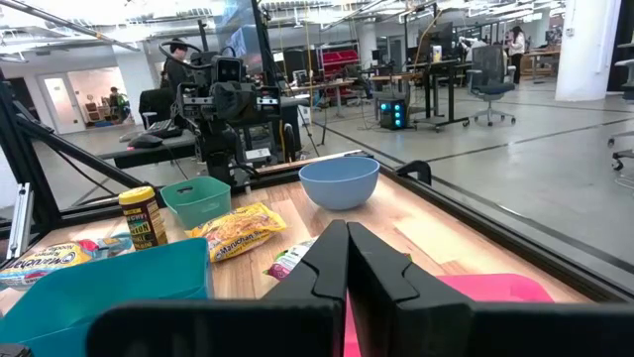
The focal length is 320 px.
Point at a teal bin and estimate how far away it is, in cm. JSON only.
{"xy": [199, 188], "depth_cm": 69.1}
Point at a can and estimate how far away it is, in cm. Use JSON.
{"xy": [137, 201], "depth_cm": 47.6}
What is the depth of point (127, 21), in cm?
417.9
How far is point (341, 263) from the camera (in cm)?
7.3
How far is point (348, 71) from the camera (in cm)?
505.1
